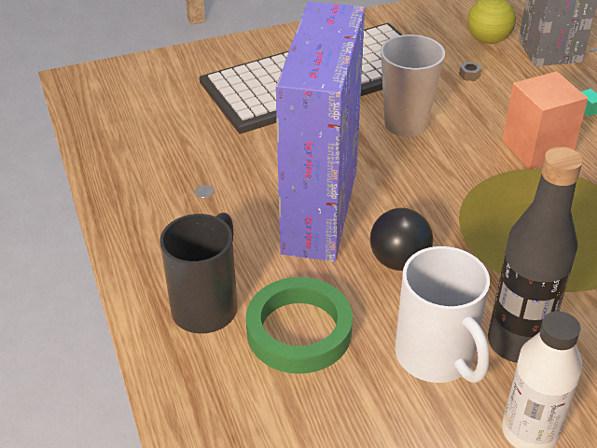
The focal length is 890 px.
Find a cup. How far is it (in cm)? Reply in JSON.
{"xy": [409, 84], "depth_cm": 106.7}
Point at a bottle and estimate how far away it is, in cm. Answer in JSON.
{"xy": [537, 258], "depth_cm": 77.4}
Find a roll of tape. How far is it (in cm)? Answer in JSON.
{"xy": [300, 354], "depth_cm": 84.8}
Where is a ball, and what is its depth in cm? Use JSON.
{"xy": [399, 237], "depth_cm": 91.5}
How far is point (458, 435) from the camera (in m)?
0.809
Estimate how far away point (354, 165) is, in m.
1.052
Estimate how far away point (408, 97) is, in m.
1.083
